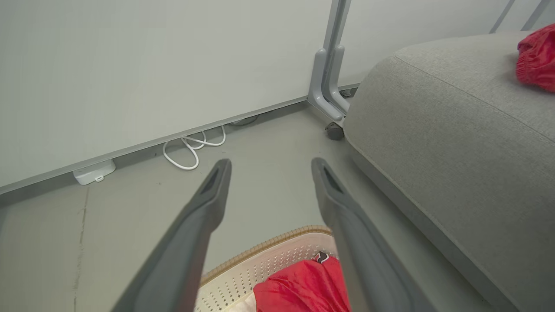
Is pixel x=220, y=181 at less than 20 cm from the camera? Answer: Yes
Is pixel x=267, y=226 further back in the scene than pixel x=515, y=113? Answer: Yes
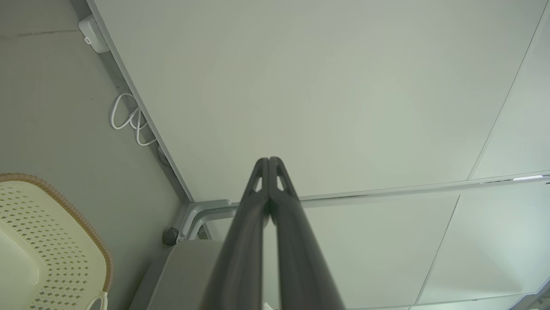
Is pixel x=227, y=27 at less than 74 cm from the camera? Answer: Yes
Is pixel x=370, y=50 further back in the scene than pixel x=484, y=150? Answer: No
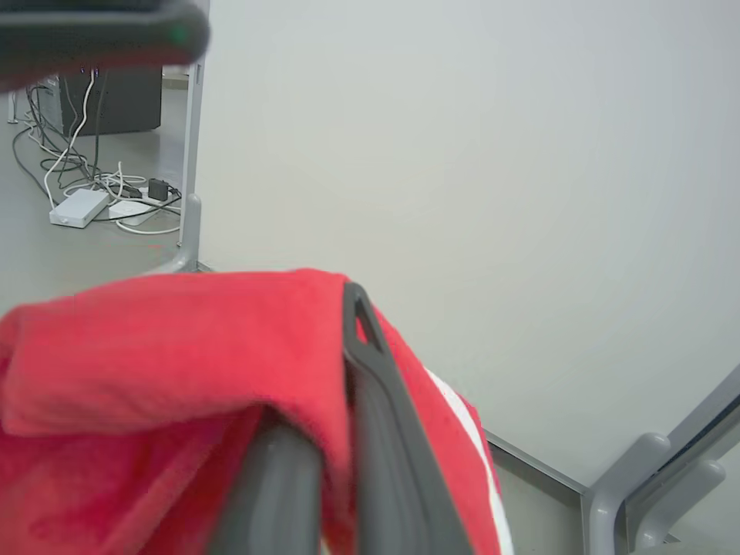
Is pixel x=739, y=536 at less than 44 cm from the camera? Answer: No
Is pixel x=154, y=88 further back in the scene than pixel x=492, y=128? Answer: Yes
